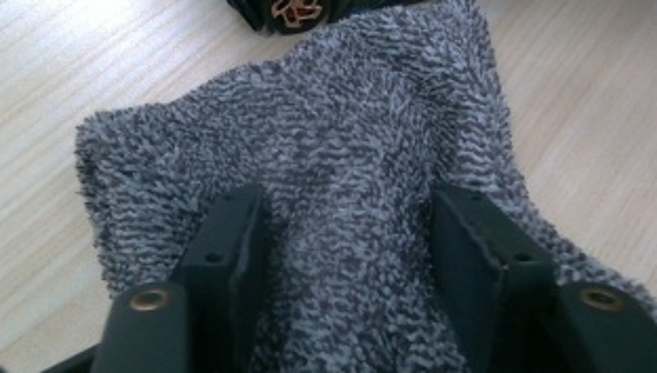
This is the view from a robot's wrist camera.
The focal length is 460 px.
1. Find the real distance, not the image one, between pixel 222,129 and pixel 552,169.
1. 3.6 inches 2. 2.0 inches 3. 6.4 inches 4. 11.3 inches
1. 3.6 inches
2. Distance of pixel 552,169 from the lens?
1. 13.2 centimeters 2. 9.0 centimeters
1. 13.2 centimeters
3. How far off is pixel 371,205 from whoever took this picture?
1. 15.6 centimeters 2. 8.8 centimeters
2. 8.8 centimeters
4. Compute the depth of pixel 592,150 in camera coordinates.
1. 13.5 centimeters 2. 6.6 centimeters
1. 13.5 centimeters
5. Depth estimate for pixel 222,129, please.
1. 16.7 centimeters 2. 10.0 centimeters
2. 10.0 centimeters
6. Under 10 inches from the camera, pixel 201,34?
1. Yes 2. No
1. Yes
